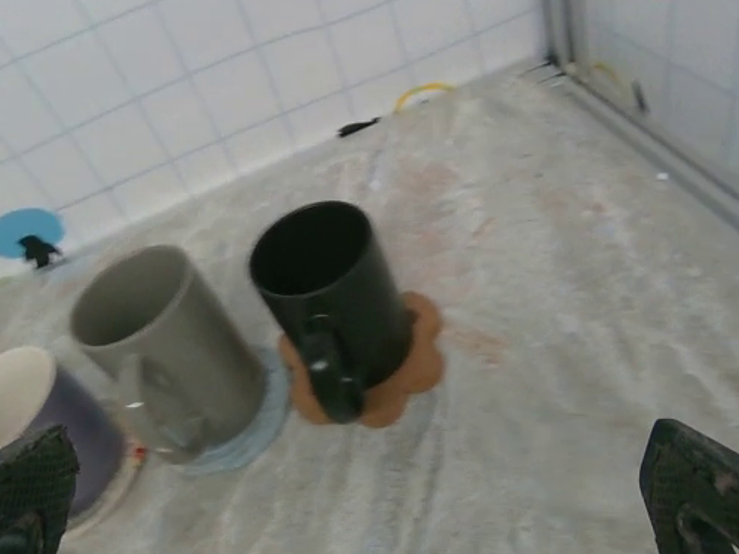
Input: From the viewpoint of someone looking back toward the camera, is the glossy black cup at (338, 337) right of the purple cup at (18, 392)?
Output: No.
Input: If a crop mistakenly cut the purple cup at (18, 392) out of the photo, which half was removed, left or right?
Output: Left.
